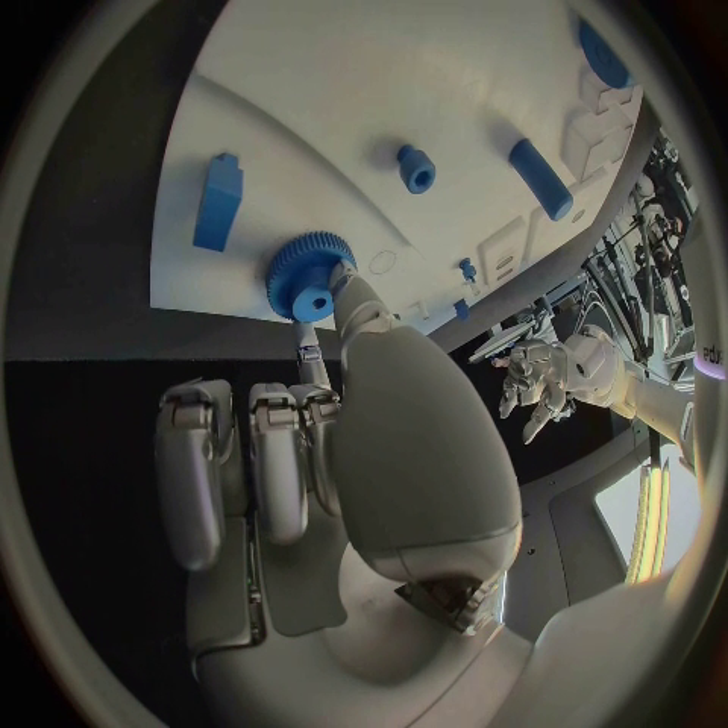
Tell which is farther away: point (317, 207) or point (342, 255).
That's point (342, 255).
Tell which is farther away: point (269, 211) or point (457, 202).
That's point (457, 202).
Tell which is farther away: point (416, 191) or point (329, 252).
That's point (329, 252).
